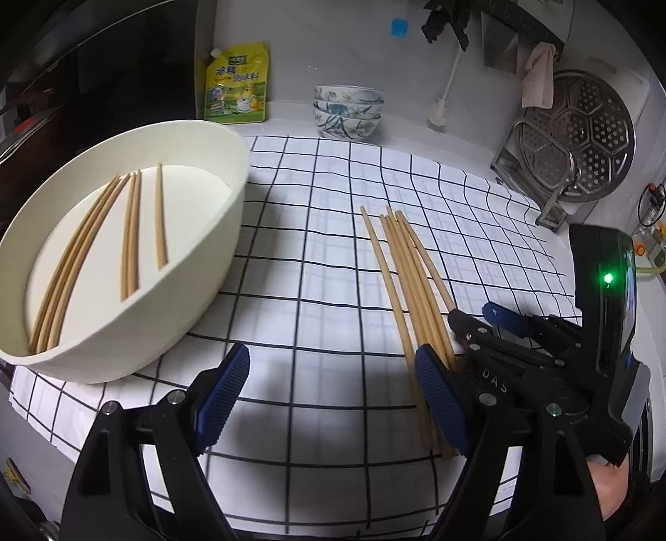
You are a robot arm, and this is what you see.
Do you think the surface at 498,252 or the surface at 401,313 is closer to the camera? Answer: the surface at 401,313
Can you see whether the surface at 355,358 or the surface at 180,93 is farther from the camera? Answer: the surface at 180,93
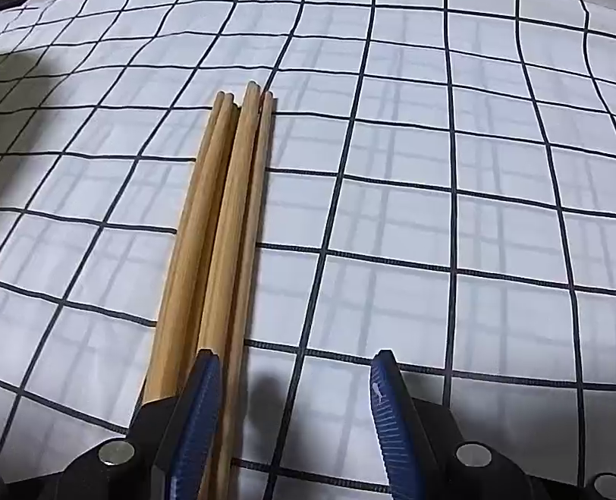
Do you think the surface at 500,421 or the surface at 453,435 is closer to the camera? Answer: the surface at 453,435
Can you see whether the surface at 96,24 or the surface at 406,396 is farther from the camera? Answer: the surface at 96,24
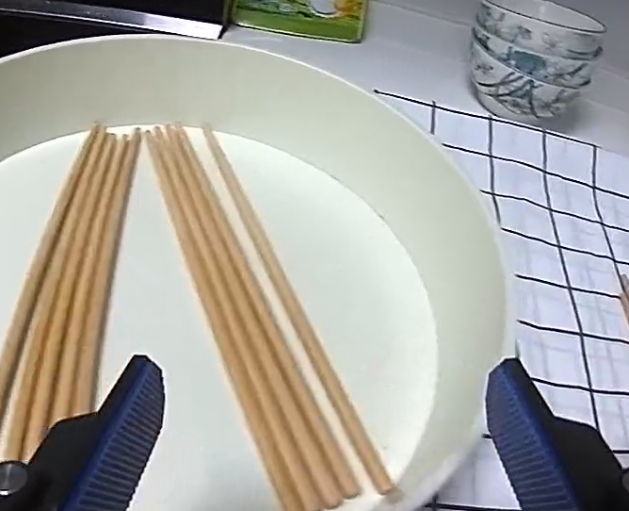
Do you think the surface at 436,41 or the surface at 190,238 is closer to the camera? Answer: the surface at 190,238
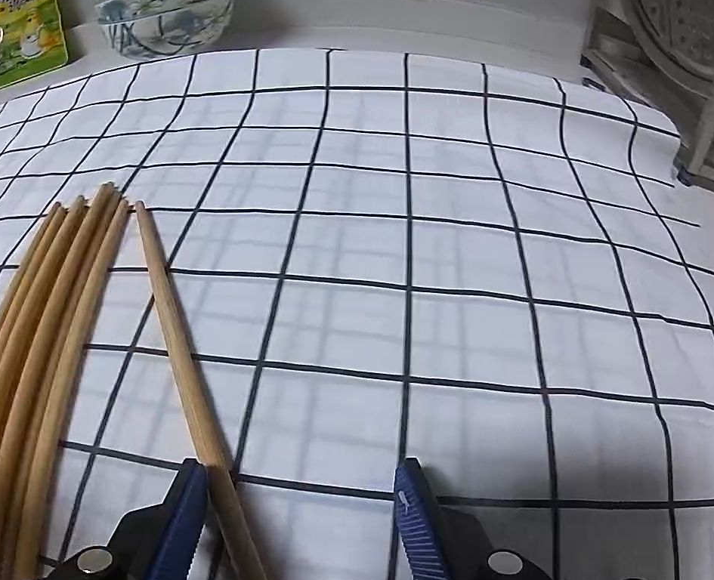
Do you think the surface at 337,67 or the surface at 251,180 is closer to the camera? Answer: the surface at 251,180
